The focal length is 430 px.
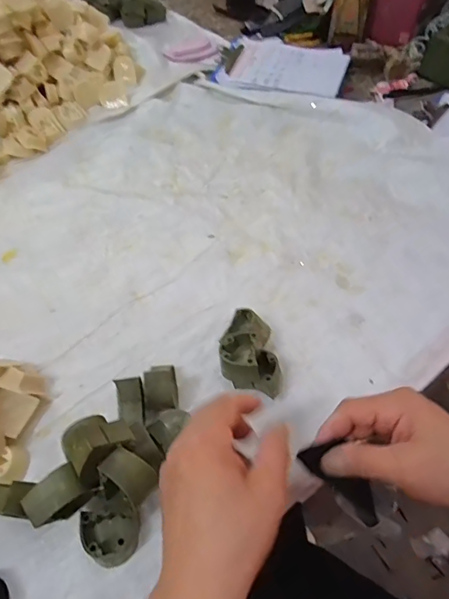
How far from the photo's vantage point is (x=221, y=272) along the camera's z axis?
1.729 ft

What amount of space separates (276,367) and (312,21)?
0.828 metres

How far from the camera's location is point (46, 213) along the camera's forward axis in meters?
0.572

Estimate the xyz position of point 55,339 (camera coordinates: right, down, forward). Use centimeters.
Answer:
(-18.9, 4.5, 47.6)

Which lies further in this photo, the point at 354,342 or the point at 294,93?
the point at 294,93

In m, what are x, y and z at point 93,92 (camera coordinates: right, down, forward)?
(-0.219, -0.347, 0.712)

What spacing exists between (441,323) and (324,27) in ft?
2.171

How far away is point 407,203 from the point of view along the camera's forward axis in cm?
57.9

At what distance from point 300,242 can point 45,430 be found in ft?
1.197

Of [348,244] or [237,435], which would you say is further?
[348,244]

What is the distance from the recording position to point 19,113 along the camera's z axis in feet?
2.203

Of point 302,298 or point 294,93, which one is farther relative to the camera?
point 294,93

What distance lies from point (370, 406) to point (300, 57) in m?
0.687

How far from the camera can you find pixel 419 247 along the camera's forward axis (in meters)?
0.540

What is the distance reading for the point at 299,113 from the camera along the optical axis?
2.248 feet

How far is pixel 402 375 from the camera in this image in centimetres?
43.8

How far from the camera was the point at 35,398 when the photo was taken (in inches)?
16.87

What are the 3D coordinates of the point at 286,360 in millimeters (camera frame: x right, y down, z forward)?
(67, 66, 457)

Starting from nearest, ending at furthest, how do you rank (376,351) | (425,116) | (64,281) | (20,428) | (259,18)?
(20,428) → (376,351) → (64,281) → (425,116) → (259,18)

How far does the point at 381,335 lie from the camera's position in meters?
0.468

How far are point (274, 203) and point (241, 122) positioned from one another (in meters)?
0.200

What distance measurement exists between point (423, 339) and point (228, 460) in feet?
1.000

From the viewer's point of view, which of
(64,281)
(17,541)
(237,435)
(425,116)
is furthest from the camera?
(425,116)
